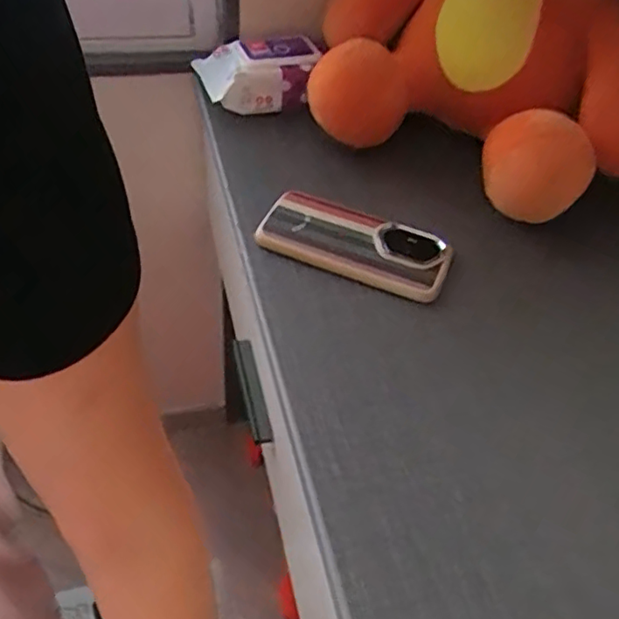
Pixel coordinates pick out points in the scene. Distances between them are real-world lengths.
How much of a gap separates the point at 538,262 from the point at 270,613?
0.69 meters

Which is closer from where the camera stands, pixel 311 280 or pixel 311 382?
pixel 311 382

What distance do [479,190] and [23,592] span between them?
0.61 metres

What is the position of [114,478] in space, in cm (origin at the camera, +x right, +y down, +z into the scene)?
(-8.9, 7.7, 28.1)

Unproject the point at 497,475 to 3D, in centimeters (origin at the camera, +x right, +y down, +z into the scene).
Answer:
(13.4, 11.8, 43.7)

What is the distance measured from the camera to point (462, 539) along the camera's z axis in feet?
1.30

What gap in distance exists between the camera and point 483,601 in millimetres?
373

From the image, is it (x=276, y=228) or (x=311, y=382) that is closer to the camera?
(x=311, y=382)

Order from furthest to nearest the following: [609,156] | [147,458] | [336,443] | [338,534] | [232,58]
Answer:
[232,58], [609,156], [336,443], [338,534], [147,458]

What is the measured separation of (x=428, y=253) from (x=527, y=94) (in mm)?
159

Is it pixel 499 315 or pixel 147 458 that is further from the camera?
pixel 499 315

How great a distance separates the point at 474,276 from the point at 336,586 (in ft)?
1.17

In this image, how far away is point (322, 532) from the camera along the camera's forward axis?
0.38 metres

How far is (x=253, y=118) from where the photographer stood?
60.1 centimetres

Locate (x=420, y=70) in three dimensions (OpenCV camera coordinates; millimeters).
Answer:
(99, -213, 548)

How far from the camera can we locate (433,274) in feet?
1.62

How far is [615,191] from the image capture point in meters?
0.55

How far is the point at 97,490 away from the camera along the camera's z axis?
0.29 m

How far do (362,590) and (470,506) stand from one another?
0.10m

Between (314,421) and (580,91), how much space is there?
0.957ft

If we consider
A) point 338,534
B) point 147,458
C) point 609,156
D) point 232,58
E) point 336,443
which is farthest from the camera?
point 232,58

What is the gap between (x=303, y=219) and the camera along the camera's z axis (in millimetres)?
529

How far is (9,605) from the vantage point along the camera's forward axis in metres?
0.61
